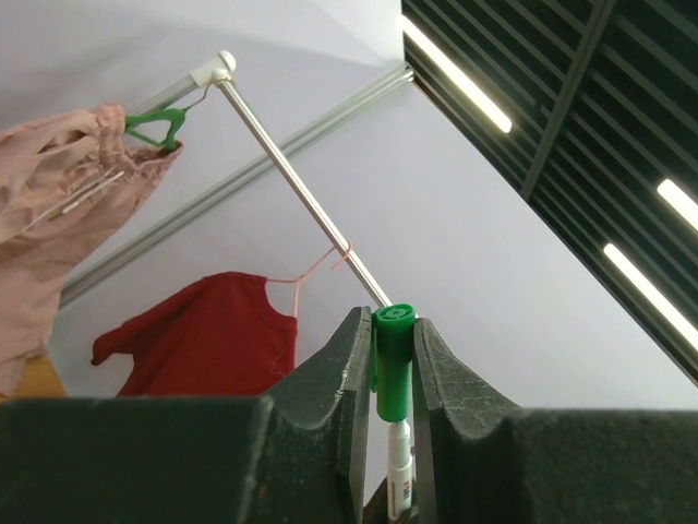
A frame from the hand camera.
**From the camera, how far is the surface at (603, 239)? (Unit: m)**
2.775 m.

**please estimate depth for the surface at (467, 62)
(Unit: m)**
2.865 m.

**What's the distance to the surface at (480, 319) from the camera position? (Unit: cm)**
88.8 cm.

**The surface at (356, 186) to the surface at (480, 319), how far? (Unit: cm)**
38.2 cm.

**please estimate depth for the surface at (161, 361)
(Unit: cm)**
80.7 cm.

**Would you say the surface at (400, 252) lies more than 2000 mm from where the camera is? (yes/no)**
No.

